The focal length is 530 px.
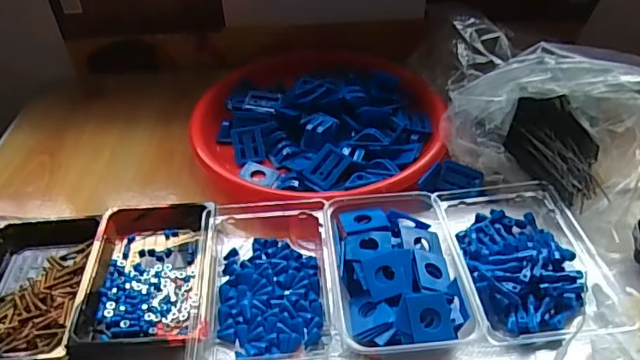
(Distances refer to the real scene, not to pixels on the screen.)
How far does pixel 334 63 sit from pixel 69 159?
0.399 m

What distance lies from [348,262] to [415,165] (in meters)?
0.151

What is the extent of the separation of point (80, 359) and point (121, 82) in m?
0.468

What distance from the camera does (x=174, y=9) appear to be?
2.485 feet

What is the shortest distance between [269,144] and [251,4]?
0.261 m

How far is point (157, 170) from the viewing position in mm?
620

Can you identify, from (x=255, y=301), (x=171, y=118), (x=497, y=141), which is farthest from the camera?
(x=171, y=118)

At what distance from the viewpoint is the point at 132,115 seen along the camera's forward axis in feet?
2.349

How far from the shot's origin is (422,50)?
2.374 feet

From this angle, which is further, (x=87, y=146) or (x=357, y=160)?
(x=87, y=146)

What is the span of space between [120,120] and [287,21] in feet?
0.938

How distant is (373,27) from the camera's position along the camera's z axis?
2.666 feet

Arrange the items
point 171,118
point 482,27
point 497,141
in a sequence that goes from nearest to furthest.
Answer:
1. point 497,141
2. point 482,27
3. point 171,118

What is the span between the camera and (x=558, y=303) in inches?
17.64

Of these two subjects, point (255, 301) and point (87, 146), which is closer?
point (255, 301)

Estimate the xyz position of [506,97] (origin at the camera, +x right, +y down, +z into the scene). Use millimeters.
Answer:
(196, -87, 557)

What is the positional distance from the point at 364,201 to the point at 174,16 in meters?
0.437

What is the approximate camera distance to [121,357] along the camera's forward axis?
16.79 inches

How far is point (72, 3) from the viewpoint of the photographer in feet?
2.432

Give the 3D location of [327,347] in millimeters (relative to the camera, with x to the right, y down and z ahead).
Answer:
(6, 137, 431)

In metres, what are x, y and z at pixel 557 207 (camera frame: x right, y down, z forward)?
(0.231, 0.026, 0.514)

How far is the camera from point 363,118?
624 millimetres

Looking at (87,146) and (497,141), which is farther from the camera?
(87,146)
